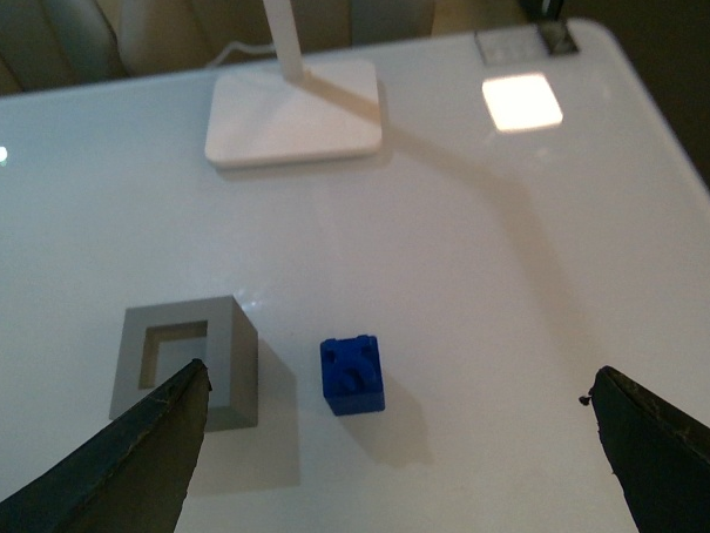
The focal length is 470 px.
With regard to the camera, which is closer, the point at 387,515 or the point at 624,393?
the point at 624,393

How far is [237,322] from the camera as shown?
14.23 inches

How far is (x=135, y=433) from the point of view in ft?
0.246

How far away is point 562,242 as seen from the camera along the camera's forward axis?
45.1 cm

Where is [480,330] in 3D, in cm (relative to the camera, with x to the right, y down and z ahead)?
(11.1, 5.7, 41.1)

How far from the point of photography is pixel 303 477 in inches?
14.35

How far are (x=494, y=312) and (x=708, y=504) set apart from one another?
0.358 m

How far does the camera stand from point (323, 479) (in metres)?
0.362

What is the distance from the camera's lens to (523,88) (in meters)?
0.550

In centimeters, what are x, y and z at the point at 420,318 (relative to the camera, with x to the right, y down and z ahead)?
(5.9, 4.7, 41.9)

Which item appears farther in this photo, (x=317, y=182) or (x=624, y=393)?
(x=317, y=182)

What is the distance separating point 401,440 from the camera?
37.2 centimetres

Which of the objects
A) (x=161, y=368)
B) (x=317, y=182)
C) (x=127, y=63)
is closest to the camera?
(x=161, y=368)

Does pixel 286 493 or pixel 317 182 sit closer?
pixel 286 493

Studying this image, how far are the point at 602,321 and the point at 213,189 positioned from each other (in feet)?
1.348

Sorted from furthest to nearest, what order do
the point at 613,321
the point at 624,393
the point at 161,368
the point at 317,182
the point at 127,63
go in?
the point at 127,63
the point at 317,182
the point at 613,321
the point at 161,368
the point at 624,393

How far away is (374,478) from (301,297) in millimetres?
169

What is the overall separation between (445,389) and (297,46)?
1.290 ft

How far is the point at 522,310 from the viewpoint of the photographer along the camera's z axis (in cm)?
41.9

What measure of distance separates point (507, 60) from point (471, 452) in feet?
1.512

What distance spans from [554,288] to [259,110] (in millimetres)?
367

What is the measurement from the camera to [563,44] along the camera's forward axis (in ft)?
1.925

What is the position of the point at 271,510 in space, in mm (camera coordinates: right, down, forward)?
(-64, 188, 355)
